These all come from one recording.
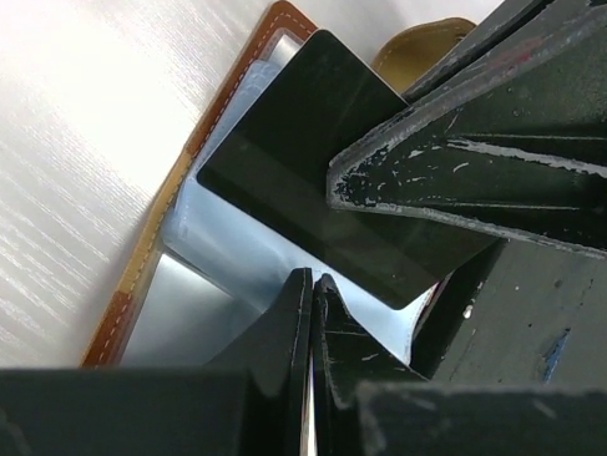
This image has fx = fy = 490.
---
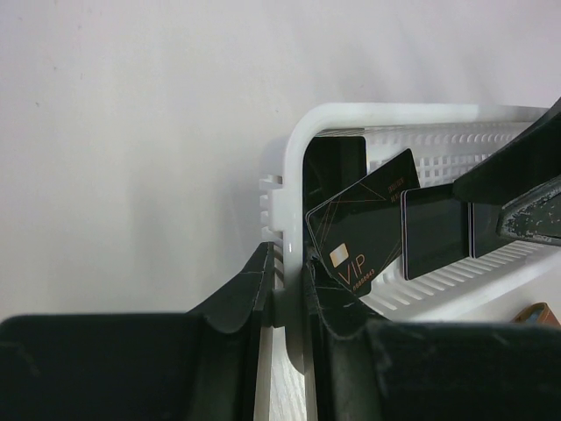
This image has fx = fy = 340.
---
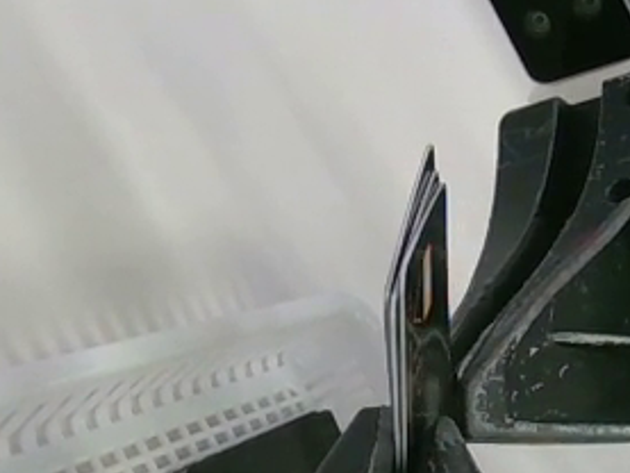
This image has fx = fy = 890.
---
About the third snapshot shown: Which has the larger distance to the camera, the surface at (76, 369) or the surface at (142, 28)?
surface at (142, 28)
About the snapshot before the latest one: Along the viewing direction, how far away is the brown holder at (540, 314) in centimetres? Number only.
26
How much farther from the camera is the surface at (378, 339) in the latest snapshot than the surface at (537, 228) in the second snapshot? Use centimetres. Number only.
27
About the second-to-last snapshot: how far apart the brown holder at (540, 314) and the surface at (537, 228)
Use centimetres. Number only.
15
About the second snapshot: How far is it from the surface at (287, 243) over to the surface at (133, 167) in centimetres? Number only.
13
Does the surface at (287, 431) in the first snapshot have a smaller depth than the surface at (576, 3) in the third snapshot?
Yep
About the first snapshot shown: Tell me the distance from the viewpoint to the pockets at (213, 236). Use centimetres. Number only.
13
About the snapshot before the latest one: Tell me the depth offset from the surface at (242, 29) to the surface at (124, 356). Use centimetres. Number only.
-24
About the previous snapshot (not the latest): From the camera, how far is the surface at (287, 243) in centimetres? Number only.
12
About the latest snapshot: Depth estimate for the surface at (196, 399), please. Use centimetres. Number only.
34
